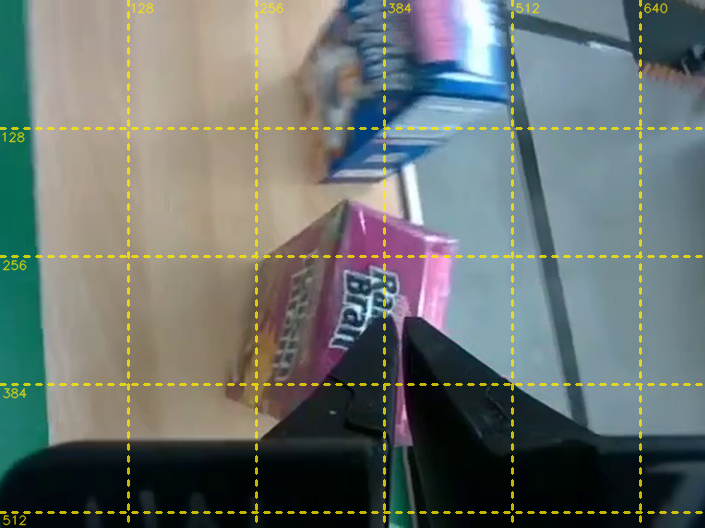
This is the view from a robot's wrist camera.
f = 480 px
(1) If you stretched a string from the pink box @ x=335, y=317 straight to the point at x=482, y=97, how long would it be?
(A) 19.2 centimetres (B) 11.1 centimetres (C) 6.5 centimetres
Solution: B
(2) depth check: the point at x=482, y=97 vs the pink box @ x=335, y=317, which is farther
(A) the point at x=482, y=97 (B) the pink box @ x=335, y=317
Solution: A
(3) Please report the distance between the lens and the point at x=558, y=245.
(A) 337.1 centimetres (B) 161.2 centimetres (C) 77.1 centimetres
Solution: B
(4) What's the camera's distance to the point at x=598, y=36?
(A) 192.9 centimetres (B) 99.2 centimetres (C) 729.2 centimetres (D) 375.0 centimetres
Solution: A
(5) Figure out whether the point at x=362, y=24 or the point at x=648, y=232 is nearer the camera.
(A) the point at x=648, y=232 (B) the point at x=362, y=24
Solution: B
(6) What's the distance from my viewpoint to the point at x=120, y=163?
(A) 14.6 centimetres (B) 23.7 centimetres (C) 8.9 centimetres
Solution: B
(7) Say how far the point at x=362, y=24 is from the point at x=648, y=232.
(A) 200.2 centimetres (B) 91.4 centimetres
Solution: A
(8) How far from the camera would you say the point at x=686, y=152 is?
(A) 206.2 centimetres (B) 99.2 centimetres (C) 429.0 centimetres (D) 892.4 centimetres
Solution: A
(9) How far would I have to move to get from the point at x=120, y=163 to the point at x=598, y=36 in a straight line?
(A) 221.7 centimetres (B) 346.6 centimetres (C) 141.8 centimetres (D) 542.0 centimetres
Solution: A
